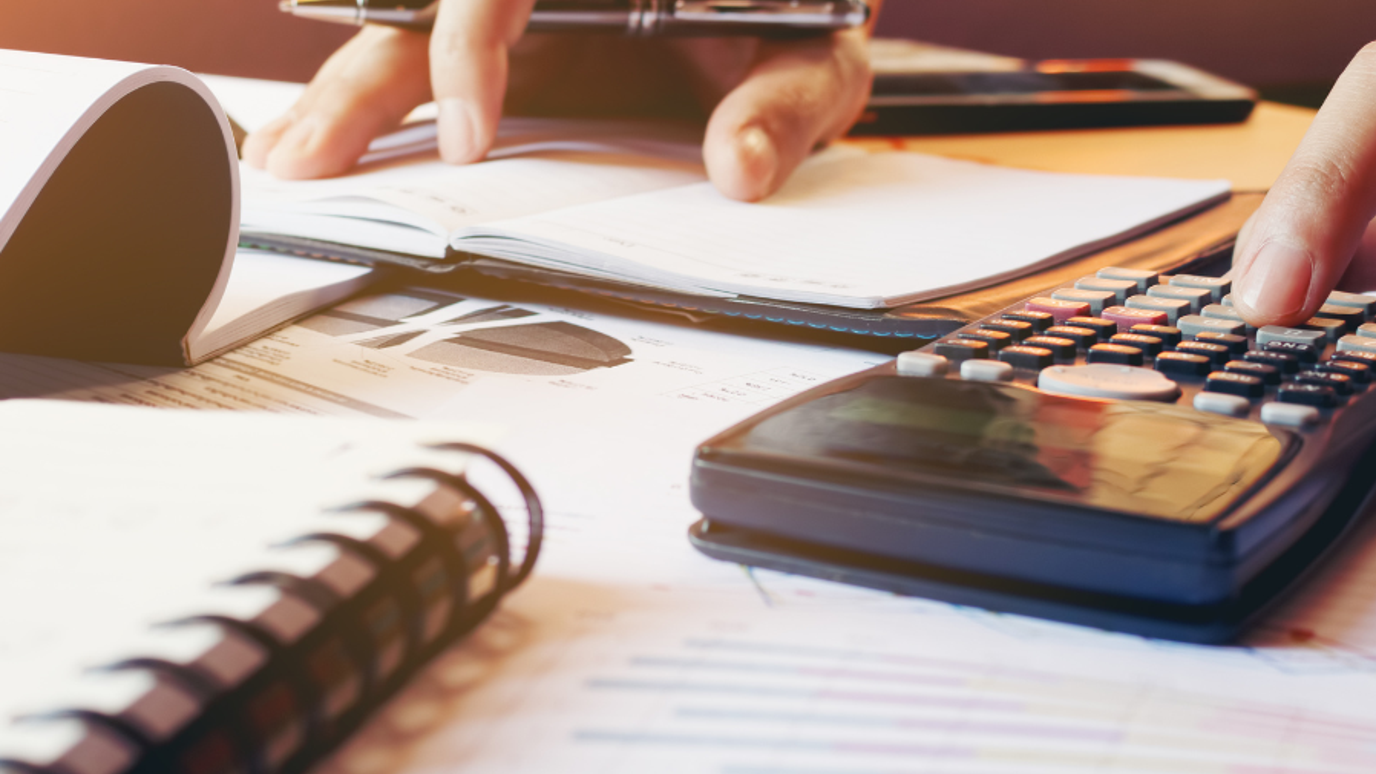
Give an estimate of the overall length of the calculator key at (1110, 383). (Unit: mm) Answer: 21 millimeters
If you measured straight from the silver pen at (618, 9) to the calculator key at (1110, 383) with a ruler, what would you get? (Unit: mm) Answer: 237 millimeters
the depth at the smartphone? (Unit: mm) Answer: 648 millimeters
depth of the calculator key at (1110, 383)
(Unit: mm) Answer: 327 millimeters
